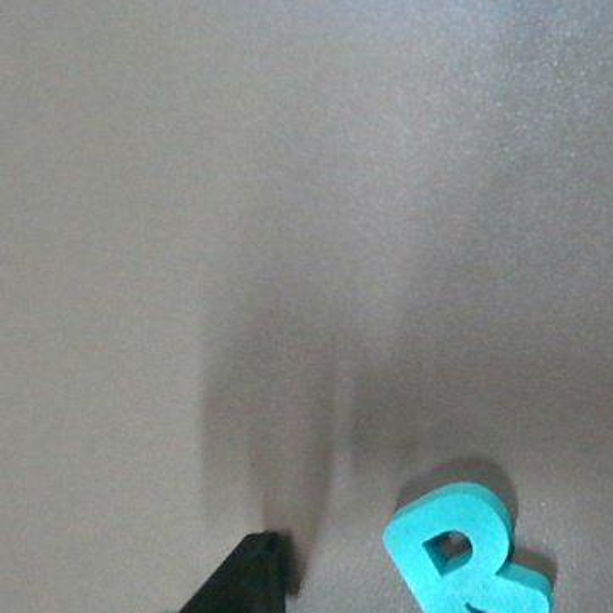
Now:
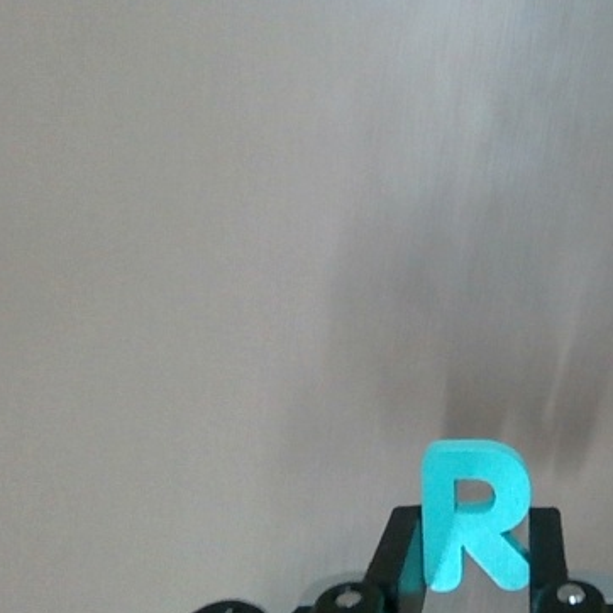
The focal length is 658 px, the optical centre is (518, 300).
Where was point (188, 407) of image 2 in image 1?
out of view
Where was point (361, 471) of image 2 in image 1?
[161, 88]
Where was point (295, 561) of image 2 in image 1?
[99, 219]
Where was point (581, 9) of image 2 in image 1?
out of view
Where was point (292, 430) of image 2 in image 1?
[70, 48]
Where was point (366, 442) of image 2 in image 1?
[162, 49]
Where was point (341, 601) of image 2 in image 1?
on the gripper
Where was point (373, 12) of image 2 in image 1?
out of view
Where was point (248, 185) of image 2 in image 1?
out of view
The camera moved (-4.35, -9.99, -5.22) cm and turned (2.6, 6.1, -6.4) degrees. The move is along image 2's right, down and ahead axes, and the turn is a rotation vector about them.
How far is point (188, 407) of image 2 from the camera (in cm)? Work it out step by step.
Same point in image 1: out of view, so can't triangulate
Depth ≈ 18.9 cm
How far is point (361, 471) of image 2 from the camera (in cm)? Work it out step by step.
Same point in image 1: (161, 88)
Lens distortion: small
With the camera's turn undone = (161, 88) rotated by (-2.6, -6.1, 6.4) degrees = (97, 64)
Shift in y = 64 - 471 = -407 px
Pixels from centre = 64 - 300 = -236 px
Depth = (focal length * move down - pixels from centre * move ahead) / shift = (658 * (-9.99) - (-236) * (-5.22)) / (-407) = (-6573.42 - 1231.92) / (-407) = -7805.34 / (-407) = 19.2 cm
